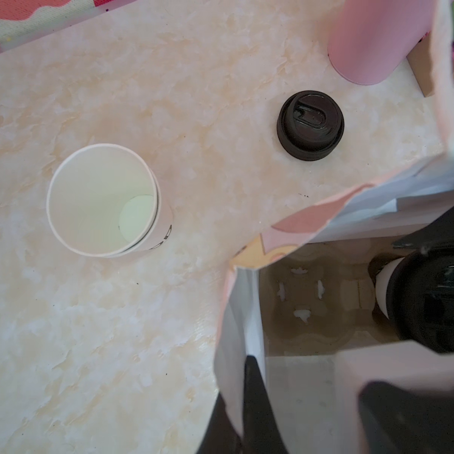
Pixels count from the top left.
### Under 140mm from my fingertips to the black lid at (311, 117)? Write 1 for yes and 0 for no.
0

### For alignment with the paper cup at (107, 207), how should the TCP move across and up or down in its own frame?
The in-plane displacement from the gripper axis to the paper cup at (107, 207) amounts to 14.8cm to the left and 2.4cm down.

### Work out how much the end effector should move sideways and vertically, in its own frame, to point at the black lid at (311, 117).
Aligning the claw with the black lid at (311, 117) in the gripper frame takes 9.1cm to the right and 5.3cm up.

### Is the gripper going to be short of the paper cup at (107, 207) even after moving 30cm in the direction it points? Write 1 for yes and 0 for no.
0

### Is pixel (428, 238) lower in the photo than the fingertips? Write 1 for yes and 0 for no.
0.

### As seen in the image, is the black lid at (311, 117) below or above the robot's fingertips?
In the image, the black lid at (311, 117) is above the robot's fingertips.

